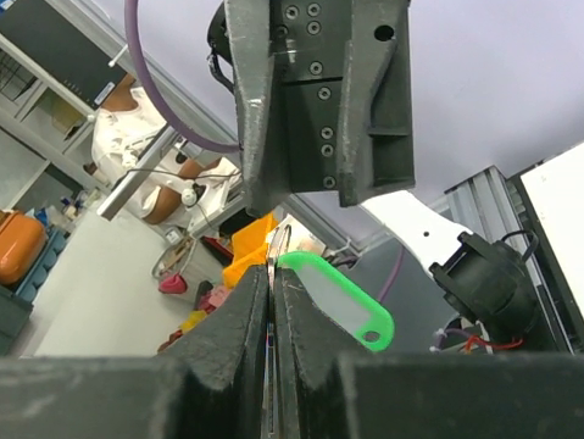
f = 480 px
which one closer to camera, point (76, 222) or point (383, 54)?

point (383, 54)

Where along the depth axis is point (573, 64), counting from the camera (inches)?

26.8 inches

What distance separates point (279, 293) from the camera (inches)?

4.8 inches

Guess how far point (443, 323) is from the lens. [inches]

26.7 inches

